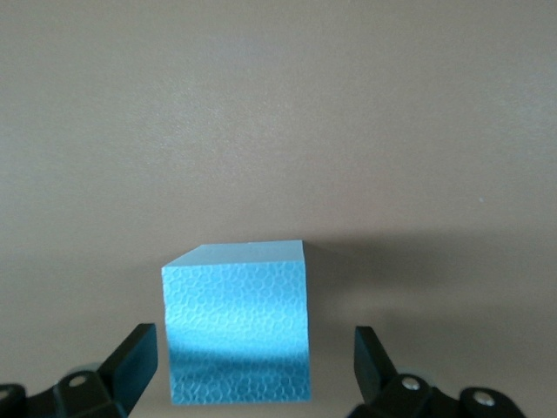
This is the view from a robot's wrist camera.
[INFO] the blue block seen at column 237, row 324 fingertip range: 4 centimetres.
